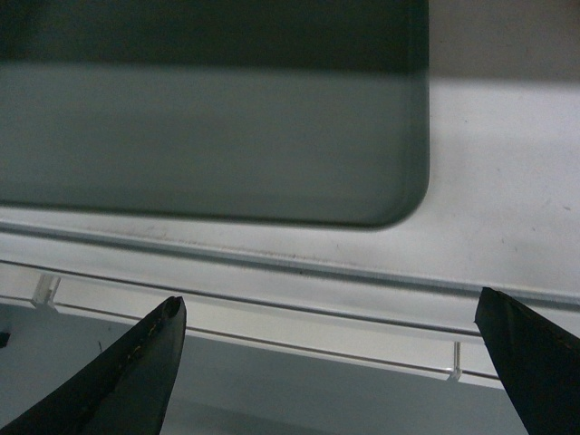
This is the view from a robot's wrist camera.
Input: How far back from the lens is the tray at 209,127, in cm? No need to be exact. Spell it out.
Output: twenty-three centimetres
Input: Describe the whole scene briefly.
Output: A dark, flat, grey-green shape with a rounded corner fills much of the upper left, surrounded by a white surface. Below it run long pale rails or ledges, with a plain grey area beneath them. Two dark gripper fingers reach in from the lower left and lower right.
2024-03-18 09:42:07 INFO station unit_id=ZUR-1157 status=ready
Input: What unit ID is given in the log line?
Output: ZUR-1157
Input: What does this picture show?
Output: It shows a dark grey-green panel or tray with a rounded corner on a white surface, with two black gripper fingers at the bottom.
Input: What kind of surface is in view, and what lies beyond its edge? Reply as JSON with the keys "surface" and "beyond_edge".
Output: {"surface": "plain white, with a long straight edge", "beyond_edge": "a plain grey area"}
